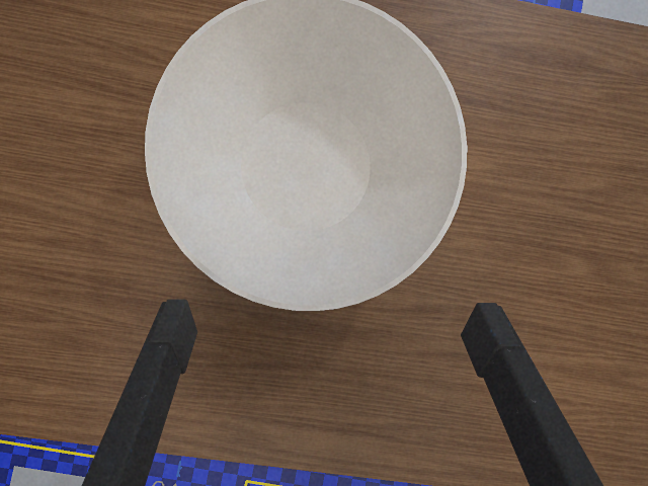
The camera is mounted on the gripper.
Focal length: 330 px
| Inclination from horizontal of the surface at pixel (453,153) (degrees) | 55 |
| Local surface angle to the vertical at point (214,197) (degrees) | 52 |
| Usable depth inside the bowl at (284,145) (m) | 0.032 |
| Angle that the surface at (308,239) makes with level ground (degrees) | 35 |
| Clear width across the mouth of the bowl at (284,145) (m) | 0.145 |
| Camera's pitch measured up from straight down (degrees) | 7 |
